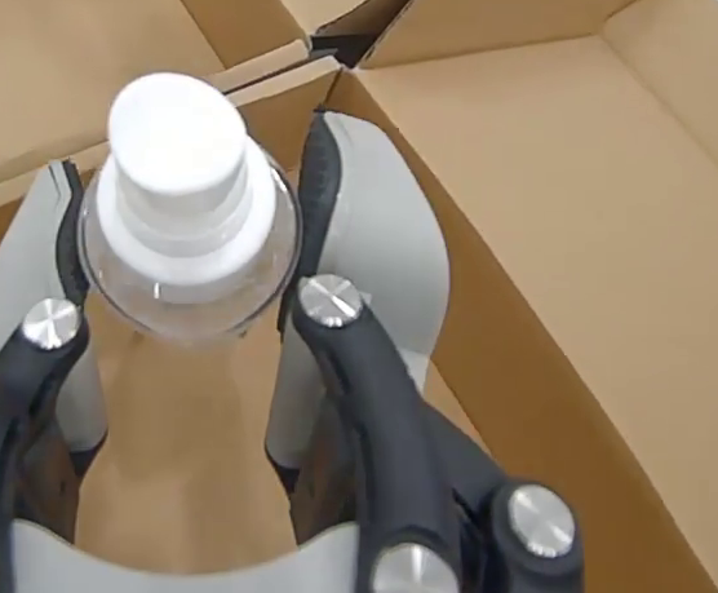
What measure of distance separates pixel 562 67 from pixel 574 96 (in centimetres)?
2.1

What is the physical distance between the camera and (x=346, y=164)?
0.110 meters

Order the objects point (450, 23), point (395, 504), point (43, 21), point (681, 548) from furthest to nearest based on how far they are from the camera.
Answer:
point (43, 21)
point (450, 23)
point (681, 548)
point (395, 504)

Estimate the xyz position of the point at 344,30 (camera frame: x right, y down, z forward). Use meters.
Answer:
(-0.005, -0.101, 0.229)

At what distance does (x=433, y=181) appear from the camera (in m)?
0.226

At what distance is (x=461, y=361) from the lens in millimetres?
264

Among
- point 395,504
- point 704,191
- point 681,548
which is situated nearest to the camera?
point 395,504

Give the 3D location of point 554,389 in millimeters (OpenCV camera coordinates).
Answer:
(63, 30, 231)

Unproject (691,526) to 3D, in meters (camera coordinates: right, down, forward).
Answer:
(0.097, 0.067, 0.218)

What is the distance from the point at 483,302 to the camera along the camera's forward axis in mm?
238

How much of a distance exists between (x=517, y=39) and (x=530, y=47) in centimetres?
1.6

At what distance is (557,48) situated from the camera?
0.327 metres

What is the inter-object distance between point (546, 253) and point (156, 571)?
177 millimetres

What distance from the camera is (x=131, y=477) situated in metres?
0.232

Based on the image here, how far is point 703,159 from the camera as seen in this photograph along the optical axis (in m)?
0.348

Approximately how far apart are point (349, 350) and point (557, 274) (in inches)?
6.43

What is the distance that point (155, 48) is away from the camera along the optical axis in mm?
282

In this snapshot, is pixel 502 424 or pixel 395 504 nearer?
pixel 395 504

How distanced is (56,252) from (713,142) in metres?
0.360

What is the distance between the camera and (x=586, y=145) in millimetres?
290

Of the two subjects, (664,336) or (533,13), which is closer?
(664,336)

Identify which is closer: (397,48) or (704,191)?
(397,48)

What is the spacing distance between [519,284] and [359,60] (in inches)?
3.88
